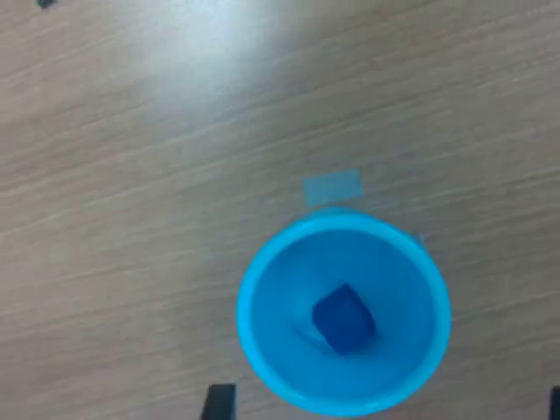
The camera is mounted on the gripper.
Ignore everything else; how wide is the dark blue cube in inches? Answer in JSON. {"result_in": 1}
